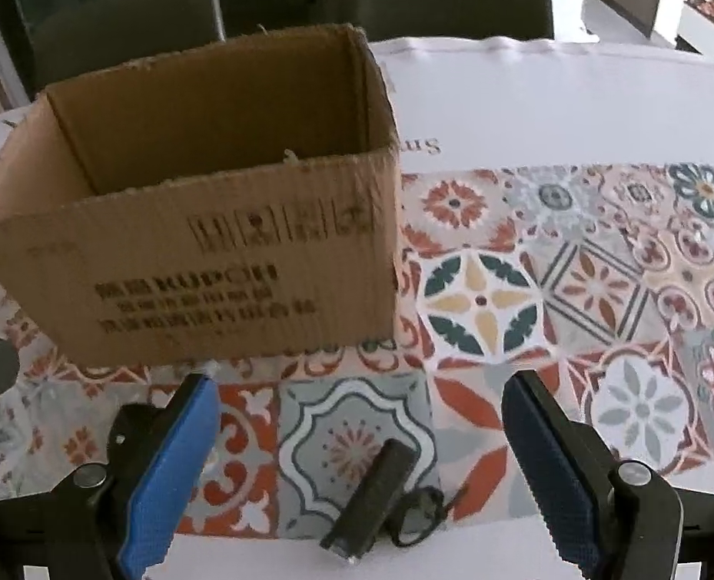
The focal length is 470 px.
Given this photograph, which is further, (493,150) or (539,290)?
(493,150)

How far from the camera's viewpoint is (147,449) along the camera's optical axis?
0.274 ft

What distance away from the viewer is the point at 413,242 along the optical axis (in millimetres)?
359

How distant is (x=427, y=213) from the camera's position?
0.376 metres

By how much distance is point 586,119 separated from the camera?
45.2 centimetres

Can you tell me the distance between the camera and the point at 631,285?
317 mm

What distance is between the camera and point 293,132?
32.9 centimetres

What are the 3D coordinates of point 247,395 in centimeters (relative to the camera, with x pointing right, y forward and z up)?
(-6.9, 29.0, -6.7)

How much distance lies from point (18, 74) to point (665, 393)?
2101 millimetres

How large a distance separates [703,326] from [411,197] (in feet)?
0.859

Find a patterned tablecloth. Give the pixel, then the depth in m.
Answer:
(699, 264), 0.323 m

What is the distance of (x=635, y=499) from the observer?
0.215 feet

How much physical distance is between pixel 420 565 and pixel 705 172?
0.461 m

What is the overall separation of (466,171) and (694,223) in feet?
0.731

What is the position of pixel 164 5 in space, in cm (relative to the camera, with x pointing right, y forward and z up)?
(-29.3, 57.5, 42.1)

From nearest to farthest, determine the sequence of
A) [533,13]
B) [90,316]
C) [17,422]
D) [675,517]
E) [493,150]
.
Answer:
[675,517], [90,316], [17,422], [493,150], [533,13]

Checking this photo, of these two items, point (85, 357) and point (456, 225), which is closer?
point (85, 357)

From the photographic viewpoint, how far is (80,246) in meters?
0.202
